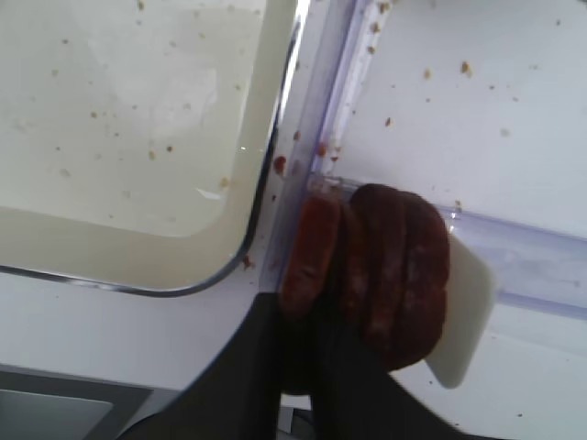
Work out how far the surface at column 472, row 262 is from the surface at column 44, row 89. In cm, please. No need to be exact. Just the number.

14

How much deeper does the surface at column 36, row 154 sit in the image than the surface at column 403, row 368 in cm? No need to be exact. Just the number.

7

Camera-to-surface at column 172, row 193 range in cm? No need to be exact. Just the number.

16

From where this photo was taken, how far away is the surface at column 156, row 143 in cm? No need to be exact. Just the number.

15

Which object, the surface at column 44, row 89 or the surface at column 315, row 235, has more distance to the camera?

surface at column 44, row 89

